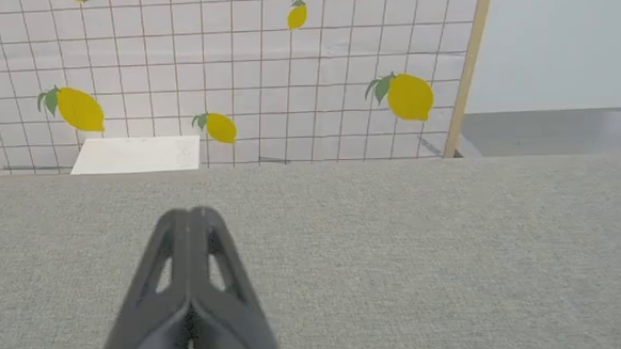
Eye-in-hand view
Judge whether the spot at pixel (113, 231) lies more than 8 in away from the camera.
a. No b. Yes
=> b
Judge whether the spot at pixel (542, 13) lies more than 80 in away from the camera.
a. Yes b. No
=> b
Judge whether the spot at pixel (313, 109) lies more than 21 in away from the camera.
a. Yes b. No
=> a
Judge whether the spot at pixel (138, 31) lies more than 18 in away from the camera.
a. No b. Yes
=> b
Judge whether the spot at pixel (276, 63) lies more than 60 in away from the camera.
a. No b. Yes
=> a
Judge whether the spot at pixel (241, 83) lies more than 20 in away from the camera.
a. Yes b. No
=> a
